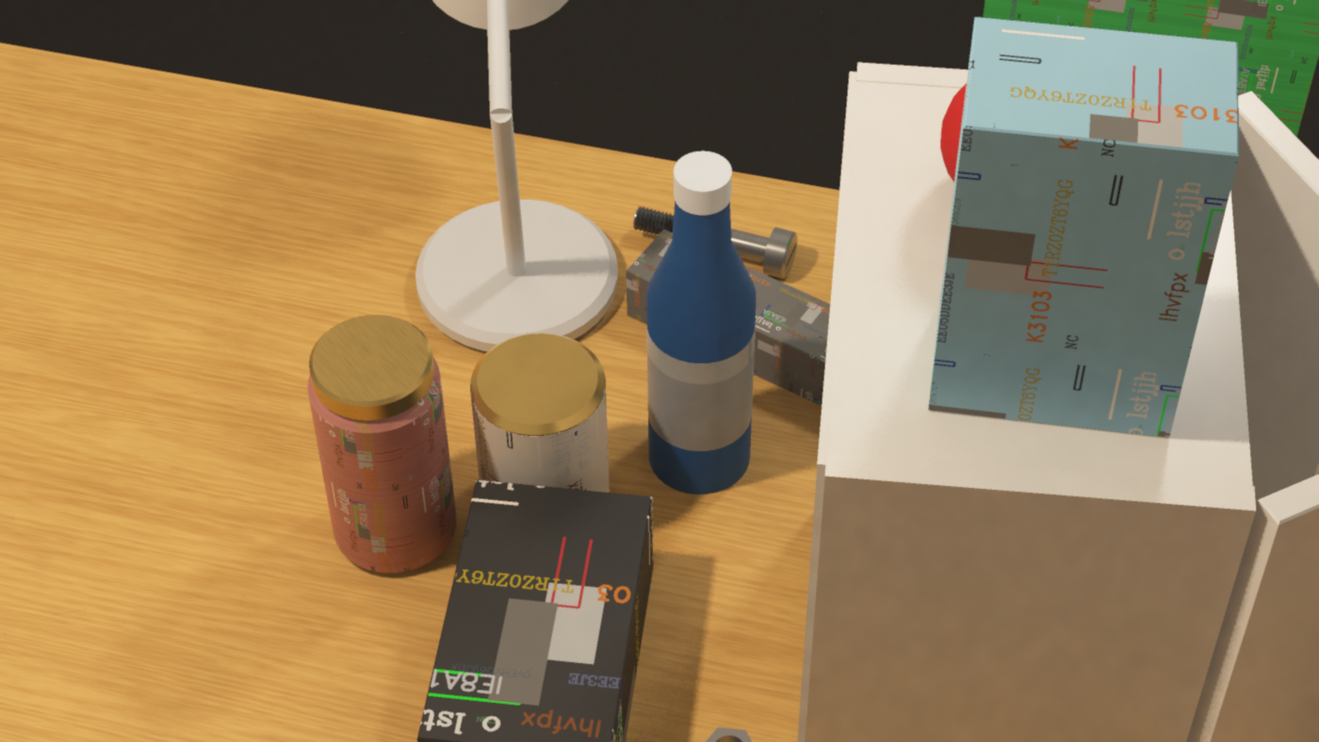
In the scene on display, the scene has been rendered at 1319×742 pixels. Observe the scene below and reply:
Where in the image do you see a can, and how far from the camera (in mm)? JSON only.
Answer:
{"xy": [541, 413], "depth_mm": 1261}

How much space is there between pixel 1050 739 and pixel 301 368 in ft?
1.844

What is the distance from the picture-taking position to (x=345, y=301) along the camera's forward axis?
146.7 cm

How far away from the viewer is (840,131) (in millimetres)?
2682

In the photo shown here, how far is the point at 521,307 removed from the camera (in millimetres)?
1438

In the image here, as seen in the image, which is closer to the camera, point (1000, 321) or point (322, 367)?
point (1000, 321)

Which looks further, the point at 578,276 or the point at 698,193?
the point at 578,276

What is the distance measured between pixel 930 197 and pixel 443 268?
0.483 metres

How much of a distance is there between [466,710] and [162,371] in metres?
0.361

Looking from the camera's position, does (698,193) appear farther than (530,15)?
No

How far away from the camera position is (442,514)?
1308 millimetres

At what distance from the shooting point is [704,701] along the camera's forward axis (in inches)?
49.97

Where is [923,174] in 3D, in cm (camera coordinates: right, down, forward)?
(11.9, -8.9, 106.0)

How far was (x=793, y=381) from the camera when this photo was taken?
1406mm

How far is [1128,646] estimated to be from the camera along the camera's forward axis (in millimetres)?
1009

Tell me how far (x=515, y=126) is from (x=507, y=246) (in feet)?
4.226

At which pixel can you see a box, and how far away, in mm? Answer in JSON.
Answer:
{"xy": [1082, 223], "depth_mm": 875}

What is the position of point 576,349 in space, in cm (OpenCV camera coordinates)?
(-4.6, -1.2, 129.1)

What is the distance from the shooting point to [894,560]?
0.982 m
